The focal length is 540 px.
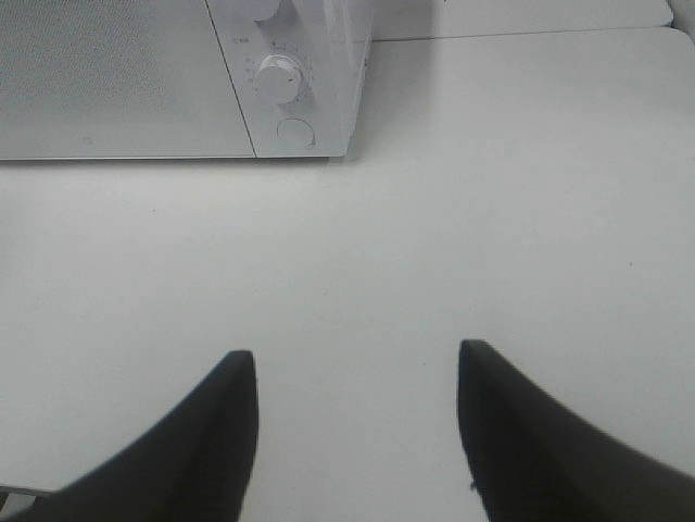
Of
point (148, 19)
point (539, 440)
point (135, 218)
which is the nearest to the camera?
point (539, 440)

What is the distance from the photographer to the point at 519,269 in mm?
434

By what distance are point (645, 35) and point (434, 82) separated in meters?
0.25

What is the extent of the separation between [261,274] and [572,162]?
0.994 ft

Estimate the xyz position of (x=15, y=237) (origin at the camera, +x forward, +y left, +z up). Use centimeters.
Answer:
(52.0, 31.5, 0.4)

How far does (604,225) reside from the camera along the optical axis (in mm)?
453

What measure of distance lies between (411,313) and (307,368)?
0.09 metres

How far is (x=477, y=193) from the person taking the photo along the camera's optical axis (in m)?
0.49

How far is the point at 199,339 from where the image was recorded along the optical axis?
1.392ft

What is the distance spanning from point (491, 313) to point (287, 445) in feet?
0.58

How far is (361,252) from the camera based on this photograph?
0.46m

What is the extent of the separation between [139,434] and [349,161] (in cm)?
30.3

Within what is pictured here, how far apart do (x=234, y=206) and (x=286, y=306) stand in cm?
13.1

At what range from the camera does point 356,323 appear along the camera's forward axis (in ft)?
1.37

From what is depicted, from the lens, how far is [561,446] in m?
0.08

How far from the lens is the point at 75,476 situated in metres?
0.37

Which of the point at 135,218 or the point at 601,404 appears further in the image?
the point at 135,218

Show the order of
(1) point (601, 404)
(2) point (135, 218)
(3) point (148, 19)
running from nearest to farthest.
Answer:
(1) point (601, 404) → (3) point (148, 19) → (2) point (135, 218)

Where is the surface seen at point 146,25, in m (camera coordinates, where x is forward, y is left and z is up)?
(0.434, 0.160, 0.171)

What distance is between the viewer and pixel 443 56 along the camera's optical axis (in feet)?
2.12

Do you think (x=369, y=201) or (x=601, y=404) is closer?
(x=601, y=404)

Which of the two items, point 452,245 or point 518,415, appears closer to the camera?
point 518,415

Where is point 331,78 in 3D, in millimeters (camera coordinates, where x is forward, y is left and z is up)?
(452, 14, 135)
